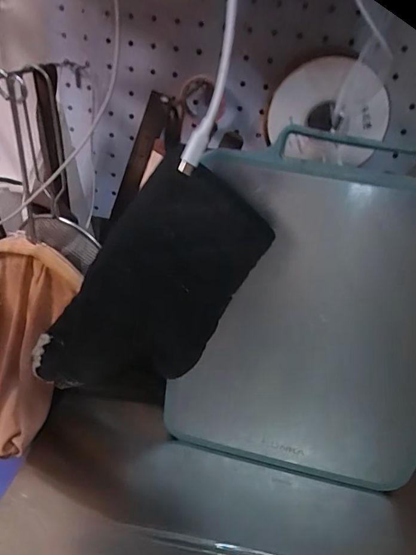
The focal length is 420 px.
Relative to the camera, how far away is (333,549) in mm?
707

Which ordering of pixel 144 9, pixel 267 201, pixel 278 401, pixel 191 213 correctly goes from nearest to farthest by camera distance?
pixel 191 213, pixel 267 201, pixel 144 9, pixel 278 401

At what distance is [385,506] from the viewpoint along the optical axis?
2.261ft

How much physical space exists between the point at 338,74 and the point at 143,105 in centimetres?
22.1

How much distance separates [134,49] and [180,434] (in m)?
0.44

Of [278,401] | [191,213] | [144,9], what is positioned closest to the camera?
[191,213]

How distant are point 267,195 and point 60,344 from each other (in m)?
0.22

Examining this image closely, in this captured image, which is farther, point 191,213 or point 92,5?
point 92,5

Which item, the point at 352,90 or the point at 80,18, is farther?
the point at 80,18

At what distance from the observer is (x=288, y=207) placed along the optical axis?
36.7 cm

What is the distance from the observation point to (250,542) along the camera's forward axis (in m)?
0.71

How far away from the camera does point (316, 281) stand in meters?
0.40

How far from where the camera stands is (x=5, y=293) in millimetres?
465

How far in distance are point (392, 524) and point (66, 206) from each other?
2.301ft

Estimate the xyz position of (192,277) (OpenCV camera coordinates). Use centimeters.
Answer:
(-1.3, 0.0, 33.4)

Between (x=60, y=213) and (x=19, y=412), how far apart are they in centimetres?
23.3

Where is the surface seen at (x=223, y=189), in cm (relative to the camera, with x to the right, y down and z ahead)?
(1.2, -6.9, 32.5)

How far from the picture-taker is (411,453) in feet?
1.51

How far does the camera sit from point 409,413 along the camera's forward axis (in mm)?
439

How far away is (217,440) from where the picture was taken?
50.2 cm

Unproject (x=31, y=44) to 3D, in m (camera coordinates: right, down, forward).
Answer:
(-0.198, -0.262, 0.472)

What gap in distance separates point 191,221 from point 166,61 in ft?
0.73

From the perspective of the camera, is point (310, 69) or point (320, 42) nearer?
point (310, 69)
